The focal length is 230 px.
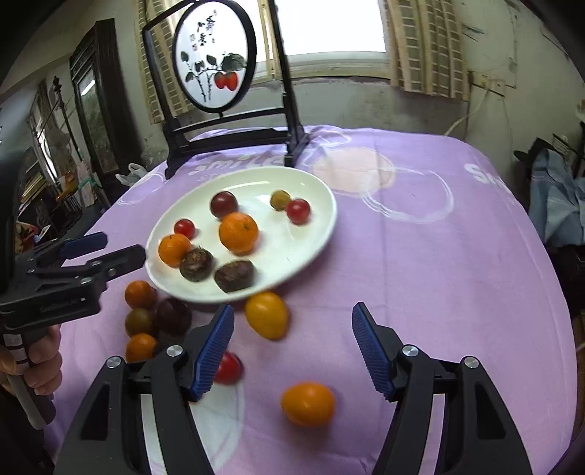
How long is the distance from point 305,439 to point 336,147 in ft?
1.570

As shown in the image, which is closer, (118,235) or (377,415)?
(377,415)

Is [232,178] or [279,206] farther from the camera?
[232,178]

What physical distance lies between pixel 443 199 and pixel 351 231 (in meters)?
0.160

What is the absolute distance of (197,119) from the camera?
1.080 metres

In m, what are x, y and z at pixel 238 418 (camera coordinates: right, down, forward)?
(-0.045, 0.138, 0.141)

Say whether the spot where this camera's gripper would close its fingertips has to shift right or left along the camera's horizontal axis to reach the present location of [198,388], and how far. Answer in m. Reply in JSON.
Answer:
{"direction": "left", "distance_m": 0.034}

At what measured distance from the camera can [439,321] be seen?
0.169 metres

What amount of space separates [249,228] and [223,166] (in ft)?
0.904

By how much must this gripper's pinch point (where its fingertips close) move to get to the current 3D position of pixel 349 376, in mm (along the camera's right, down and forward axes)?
(44, 66, 27)

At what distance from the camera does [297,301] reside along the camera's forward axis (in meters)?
0.215

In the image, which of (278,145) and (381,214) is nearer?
(381,214)

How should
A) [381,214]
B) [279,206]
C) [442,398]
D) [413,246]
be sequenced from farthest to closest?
[279,206] > [381,214] > [413,246] > [442,398]

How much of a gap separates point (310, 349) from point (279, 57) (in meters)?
0.469

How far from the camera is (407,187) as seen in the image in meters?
0.306

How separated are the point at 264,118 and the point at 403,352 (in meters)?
1.195

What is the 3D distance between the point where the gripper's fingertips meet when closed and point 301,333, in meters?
0.074

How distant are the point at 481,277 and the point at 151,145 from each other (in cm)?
183.1

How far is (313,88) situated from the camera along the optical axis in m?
0.846

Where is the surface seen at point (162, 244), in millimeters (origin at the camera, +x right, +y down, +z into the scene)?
(-163, -5, 248)

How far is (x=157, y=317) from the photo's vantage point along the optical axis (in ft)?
0.618

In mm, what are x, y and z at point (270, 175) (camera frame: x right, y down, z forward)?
(-37, -119, 351)

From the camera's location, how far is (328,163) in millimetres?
394

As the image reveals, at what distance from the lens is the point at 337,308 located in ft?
0.666

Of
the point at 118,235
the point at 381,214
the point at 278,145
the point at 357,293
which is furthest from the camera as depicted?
the point at 278,145

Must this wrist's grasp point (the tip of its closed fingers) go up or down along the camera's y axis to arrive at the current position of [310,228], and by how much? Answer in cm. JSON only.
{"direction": "up", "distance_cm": 6.1}

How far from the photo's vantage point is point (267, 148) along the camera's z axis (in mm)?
492
